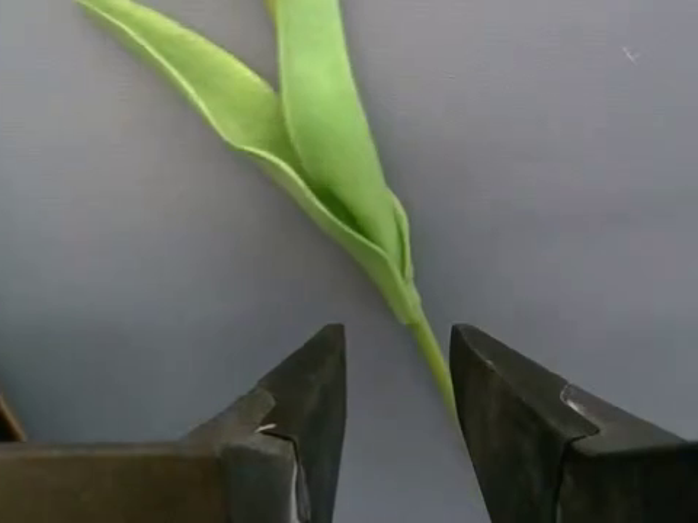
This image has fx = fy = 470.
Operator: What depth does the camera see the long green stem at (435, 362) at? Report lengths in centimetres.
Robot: 13.4cm
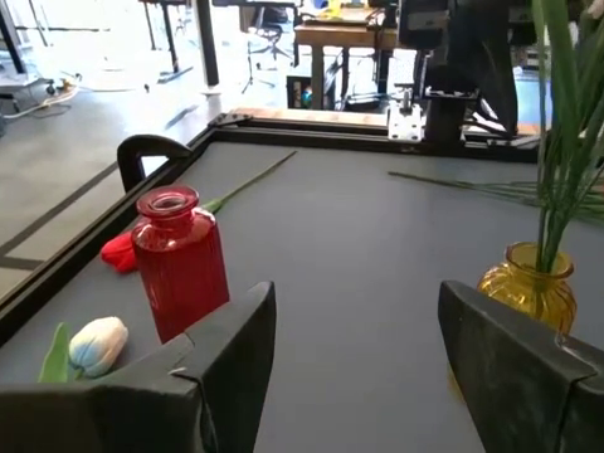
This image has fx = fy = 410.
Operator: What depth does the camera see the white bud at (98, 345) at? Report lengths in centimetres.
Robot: 28.5cm
